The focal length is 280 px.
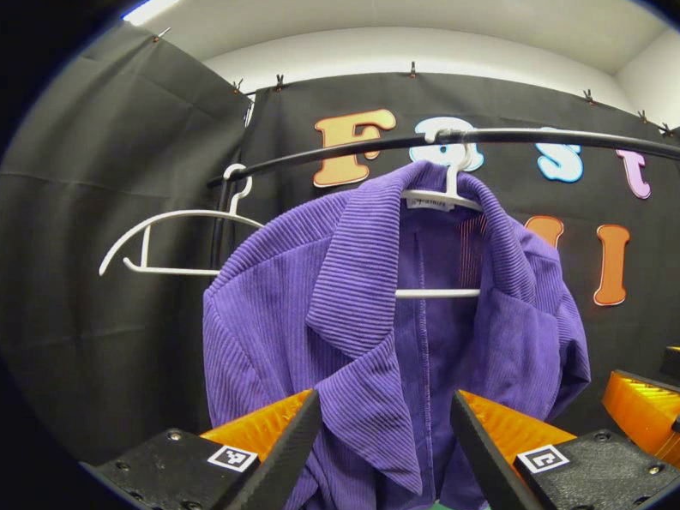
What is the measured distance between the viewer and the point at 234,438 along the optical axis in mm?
85

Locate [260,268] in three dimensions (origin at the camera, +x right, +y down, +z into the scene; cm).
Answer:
(-6.0, 1.1, 20.0)

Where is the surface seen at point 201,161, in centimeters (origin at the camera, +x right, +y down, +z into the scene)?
(-52.5, -38.4, 86.7)

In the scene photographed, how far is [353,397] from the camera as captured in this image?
0.167 metres

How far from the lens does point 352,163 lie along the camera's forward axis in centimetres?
87.2

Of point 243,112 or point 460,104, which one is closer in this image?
point 460,104

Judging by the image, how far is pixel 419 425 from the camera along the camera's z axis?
266mm

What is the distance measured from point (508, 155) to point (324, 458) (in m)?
0.956

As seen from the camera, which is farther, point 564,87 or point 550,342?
point 564,87

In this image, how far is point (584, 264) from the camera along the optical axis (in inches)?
22.55

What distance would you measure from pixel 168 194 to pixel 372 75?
96.0cm

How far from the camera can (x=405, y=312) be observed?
27.2cm

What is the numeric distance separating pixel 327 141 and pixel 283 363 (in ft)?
3.087

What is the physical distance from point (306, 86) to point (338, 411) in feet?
4.552

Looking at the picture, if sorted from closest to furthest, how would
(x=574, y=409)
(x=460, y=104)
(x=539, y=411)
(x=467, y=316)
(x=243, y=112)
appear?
(x=539, y=411) < (x=467, y=316) < (x=574, y=409) < (x=460, y=104) < (x=243, y=112)

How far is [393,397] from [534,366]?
151mm

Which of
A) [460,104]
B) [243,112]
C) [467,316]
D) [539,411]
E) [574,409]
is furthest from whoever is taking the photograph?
[243,112]

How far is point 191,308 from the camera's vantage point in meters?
0.743

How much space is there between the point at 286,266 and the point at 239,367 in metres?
0.092

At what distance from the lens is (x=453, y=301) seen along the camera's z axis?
27.7 cm

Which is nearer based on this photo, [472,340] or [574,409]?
[472,340]

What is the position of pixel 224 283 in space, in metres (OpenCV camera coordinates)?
(-0.086, 0.022, 0.189)

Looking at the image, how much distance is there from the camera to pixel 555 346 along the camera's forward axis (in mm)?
198
